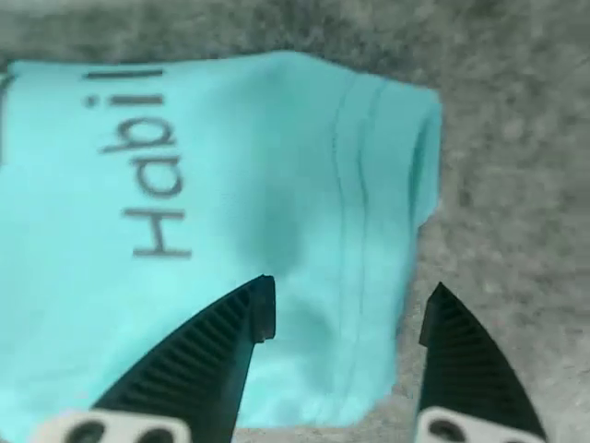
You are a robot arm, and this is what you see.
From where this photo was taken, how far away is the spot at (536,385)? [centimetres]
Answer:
18.6 centimetres
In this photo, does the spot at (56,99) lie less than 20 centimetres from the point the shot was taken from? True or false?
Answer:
true
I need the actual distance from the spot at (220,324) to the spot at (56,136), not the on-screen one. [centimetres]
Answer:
7.2 centimetres
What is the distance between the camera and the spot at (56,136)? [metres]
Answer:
0.119 metres
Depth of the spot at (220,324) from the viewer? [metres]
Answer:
0.106 metres
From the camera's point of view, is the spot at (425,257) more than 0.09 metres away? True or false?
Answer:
true
